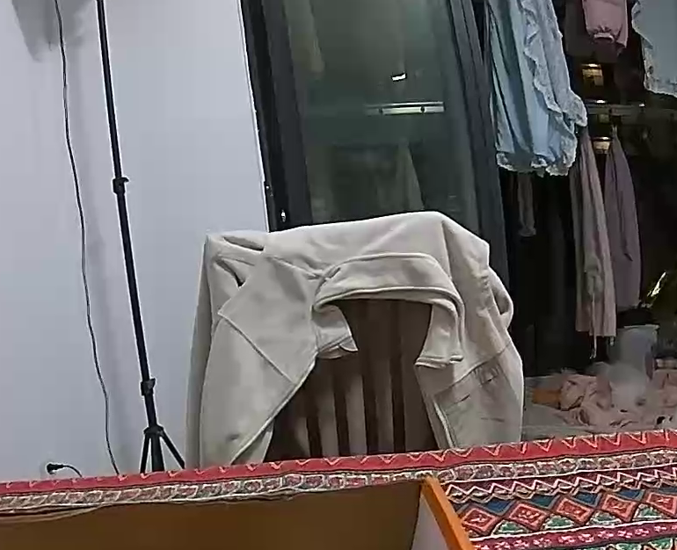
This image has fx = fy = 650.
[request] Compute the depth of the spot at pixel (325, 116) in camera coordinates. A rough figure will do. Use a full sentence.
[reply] The spot at pixel (325, 116) sits 1.99m from the camera.
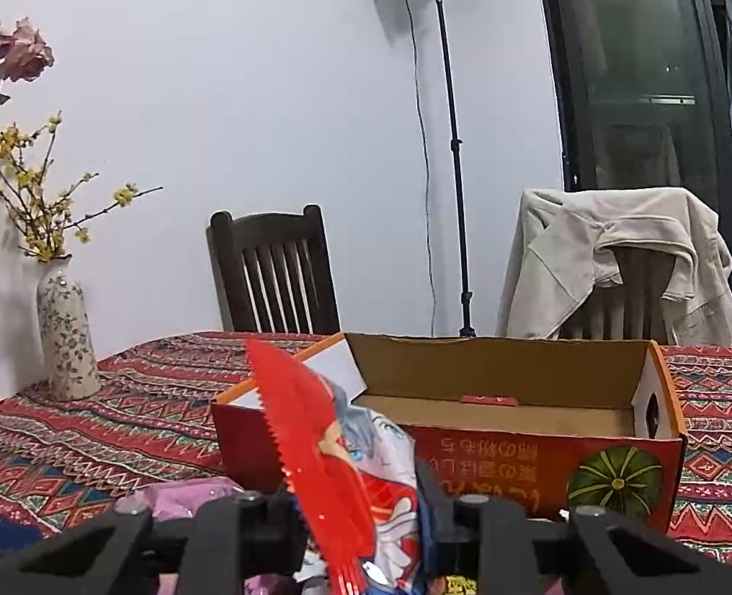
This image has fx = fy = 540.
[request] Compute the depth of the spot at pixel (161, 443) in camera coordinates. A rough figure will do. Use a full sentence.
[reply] The spot at pixel (161, 443) sits 0.48m from the camera.
